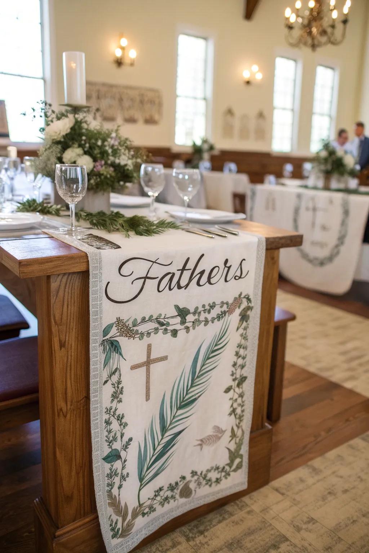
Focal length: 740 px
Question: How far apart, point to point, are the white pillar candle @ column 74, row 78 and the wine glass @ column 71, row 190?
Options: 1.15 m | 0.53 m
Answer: 0.53 m

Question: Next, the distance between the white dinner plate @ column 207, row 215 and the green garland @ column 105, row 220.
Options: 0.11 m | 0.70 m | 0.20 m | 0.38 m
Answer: 0.38 m

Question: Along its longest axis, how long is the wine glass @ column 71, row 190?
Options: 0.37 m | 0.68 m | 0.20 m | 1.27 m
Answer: 0.20 m

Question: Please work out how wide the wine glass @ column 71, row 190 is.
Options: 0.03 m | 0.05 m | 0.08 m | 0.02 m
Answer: 0.08 m

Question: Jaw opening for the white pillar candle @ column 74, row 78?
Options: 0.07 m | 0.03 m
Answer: 0.07 m

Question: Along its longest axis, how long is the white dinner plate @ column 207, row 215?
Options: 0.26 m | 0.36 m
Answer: 0.26 m

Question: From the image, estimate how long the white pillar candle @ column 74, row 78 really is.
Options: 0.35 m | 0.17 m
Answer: 0.17 m

